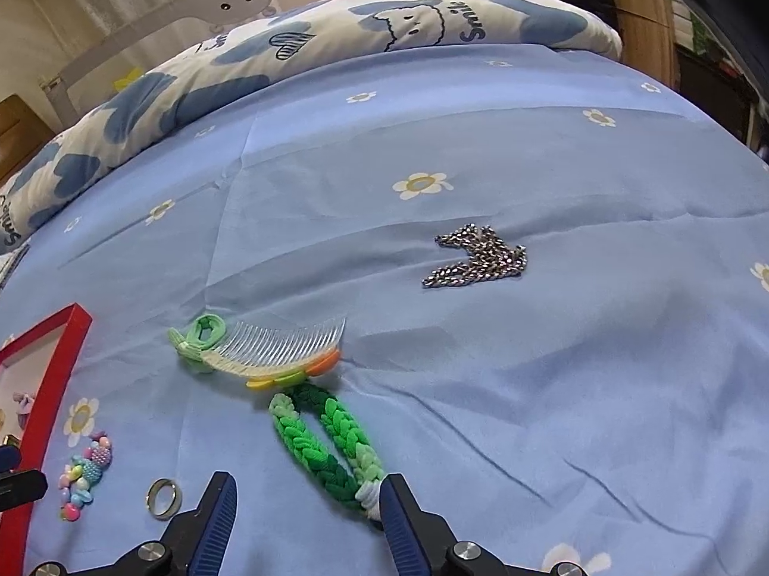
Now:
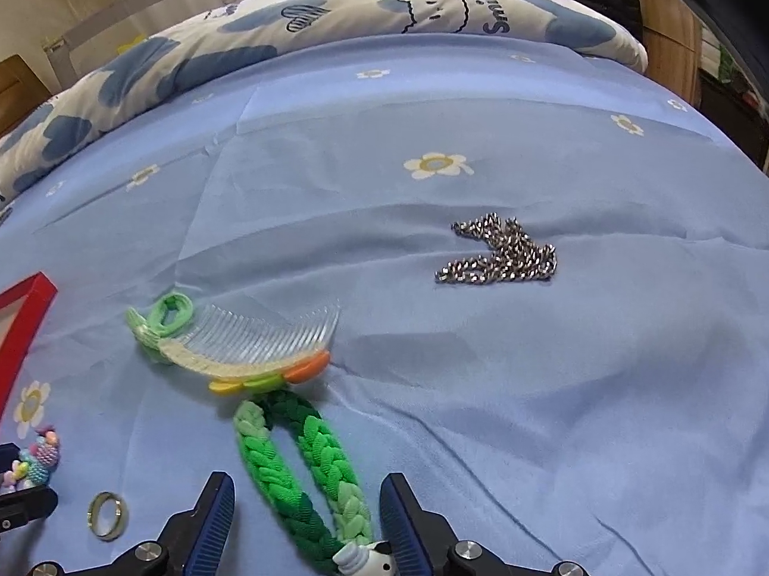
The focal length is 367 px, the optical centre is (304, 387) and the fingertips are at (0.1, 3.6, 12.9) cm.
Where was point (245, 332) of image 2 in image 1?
[271, 341]
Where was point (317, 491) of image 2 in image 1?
[339, 454]
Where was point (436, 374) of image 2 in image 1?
[427, 360]
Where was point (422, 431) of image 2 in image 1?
[417, 404]
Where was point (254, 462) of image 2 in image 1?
[289, 435]
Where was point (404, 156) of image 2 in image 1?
[392, 179]
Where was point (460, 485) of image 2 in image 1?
[450, 441]
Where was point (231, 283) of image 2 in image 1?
[255, 303]
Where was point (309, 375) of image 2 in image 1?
[325, 369]
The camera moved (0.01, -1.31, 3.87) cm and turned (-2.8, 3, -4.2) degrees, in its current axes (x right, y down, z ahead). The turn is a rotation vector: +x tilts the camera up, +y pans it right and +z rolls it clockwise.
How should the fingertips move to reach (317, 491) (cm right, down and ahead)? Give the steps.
In image 1: (339, 454)
Lens distortion: small
Without the rotation = (339, 454) rotated by (2.8, -3, 4.2) degrees = (315, 437)
Parallax in y = 437 - 491 = -54 px
Pixels from centre = 437 - 387 = 50 px
Depth = (focal length · move down - pixels from centre · move ahead) / parallax = (367 · (-1.31) - 50 · 3.87) / (-54) = (-480.77 - 193.5) / (-54) = -674.27 / (-54) = 12.5 cm
Right of the camera ≈ 0.4 cm
Down from the camera ≈ 3.7 cm
Offset = (right, down, depth) - fingertips = (0.4, 3.7, 12.5) - (0.1, 3.6, 12.9) = (0.3, 0.1, -0.4) cm
Between the fingers? yes
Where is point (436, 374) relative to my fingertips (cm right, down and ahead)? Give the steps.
In image 1: (427, 360)
Lens distortion: small
Without the rotation = (427, 360) rotated by (2.8, -3, 4.2) degrees = (409, 351)
Parallax in x = 409 - 436 = -27 px
Pixels from centre = 409 - 304 = 105 px
Depth = (focal length · move right - pixels from centre · move ahead) / parallax = (367 · 0.01 - 105 · 3.87) / (-27) = (3.67 - 406.35) / (-27) = -402.68 / (-27) = 14.9 cm
Right of the camera ≈ 5.6 cm
Down from the camera ≈ -0.5 cm
Offset = (right, down, depth) - fingertips = (5.6, -0.5, 14.9) - (0.1, 3.6, 12.9) = (5.5, -4.1, 2.0) cm
Between the fingers? no
